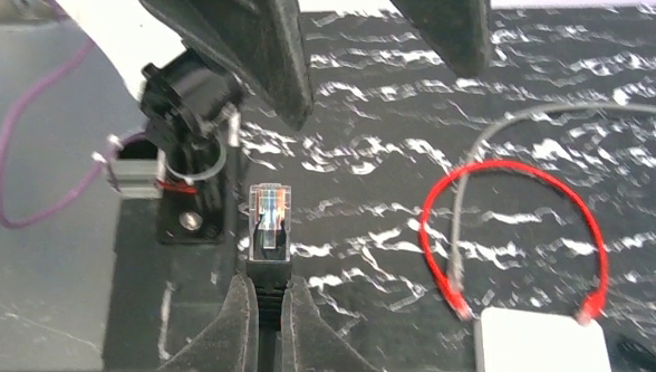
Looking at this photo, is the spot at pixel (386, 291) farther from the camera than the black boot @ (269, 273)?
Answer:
yes
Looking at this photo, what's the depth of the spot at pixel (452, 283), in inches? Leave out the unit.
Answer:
18.5
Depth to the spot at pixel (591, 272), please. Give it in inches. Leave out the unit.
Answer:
19.6
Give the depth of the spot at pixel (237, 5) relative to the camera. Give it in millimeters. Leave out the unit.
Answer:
156
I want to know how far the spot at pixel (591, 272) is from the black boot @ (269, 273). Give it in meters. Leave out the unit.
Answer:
0.459
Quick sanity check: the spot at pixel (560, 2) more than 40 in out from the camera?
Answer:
no
